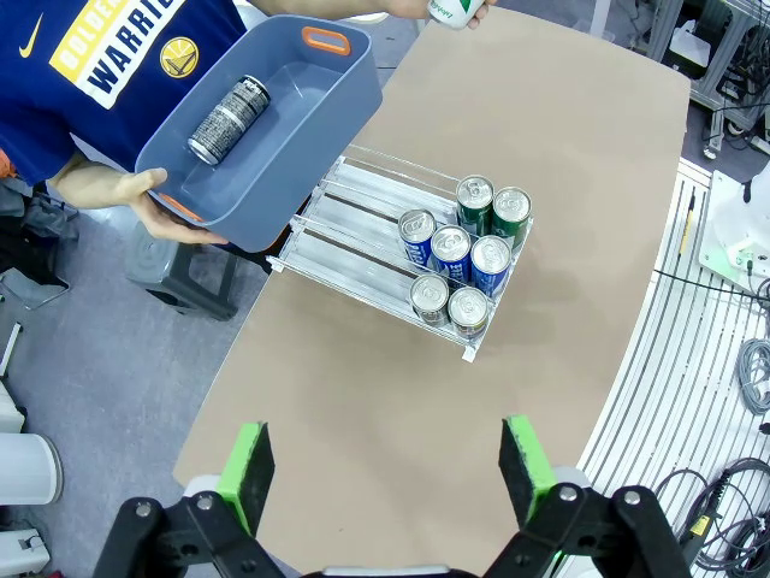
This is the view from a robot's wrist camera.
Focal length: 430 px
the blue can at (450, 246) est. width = 0.046m
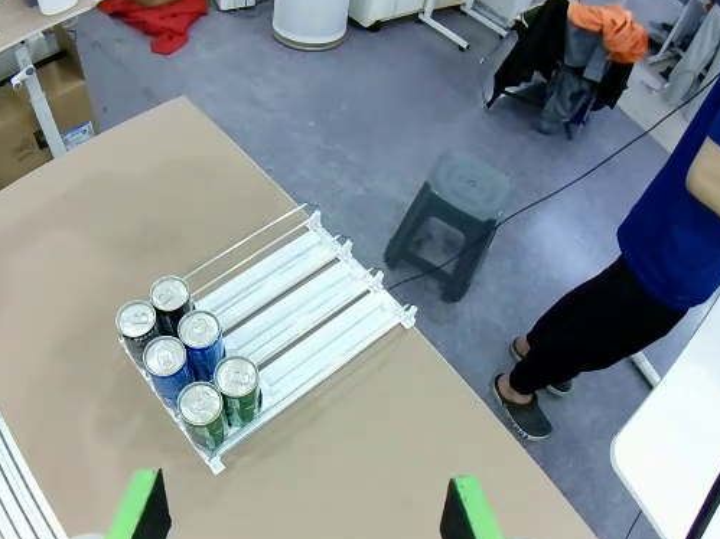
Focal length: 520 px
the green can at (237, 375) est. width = 0.043m
